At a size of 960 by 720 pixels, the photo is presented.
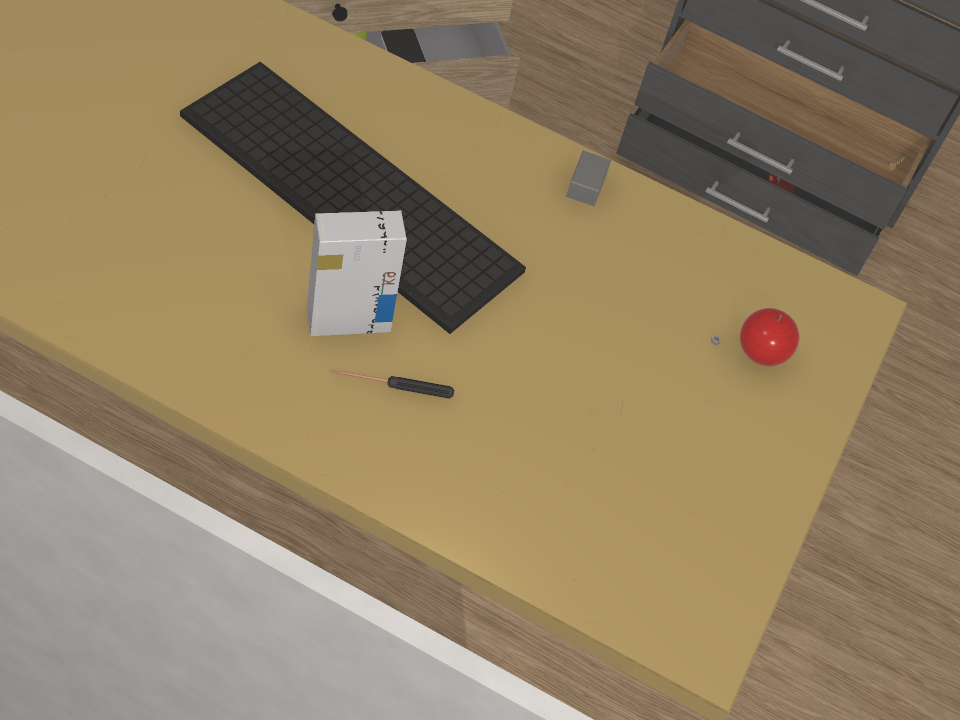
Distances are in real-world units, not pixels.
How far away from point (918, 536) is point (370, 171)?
1379mm

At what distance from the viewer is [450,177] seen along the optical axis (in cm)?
172.9

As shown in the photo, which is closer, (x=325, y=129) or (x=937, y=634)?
(x=325, y=129)

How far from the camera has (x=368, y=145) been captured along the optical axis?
1.720 metres

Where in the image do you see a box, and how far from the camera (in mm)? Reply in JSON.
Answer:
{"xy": [355, 272], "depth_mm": 1484}

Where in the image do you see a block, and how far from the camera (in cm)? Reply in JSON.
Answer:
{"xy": [588, 178], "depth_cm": 172.3}

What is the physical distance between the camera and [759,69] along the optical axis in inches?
117.20

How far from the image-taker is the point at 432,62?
8.728ft

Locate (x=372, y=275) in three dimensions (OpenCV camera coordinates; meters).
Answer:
(-0.111, -0.087, 1.494)

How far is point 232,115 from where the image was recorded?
1.710 meters

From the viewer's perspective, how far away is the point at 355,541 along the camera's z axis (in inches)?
94.57

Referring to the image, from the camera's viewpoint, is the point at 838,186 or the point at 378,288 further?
the point at 838,186

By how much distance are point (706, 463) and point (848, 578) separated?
1.074m

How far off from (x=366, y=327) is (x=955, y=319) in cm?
171.1

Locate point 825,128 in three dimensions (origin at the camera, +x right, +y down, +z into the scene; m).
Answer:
(0.706, -0.473, 2.951)

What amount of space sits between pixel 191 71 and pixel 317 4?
2.814 feet

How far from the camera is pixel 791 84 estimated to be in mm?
2963

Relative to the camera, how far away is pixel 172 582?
1299mm

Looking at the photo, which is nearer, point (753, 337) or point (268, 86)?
point (753, 337)
